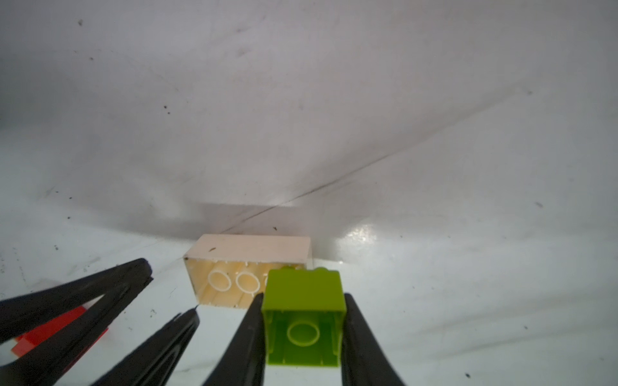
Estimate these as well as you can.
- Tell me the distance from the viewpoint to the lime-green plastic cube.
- 8.0 cm
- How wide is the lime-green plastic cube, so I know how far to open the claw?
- 3.0 cm
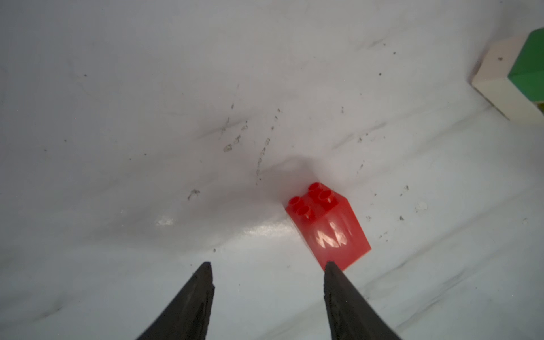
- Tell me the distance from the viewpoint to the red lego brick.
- 10.6 cm
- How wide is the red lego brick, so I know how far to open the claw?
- 3.2 cm
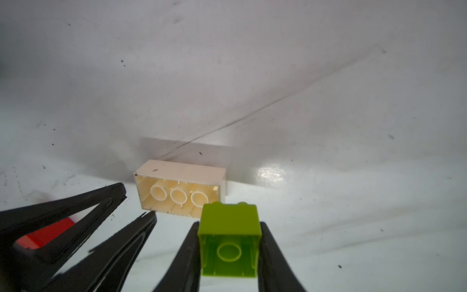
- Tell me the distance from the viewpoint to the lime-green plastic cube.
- 8.0 cm
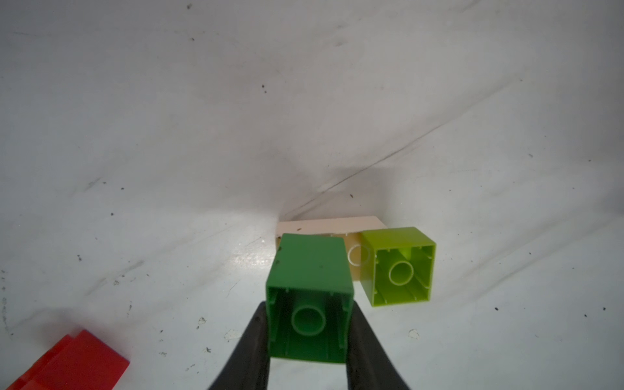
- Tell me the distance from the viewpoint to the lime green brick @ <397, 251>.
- 11.1 cm
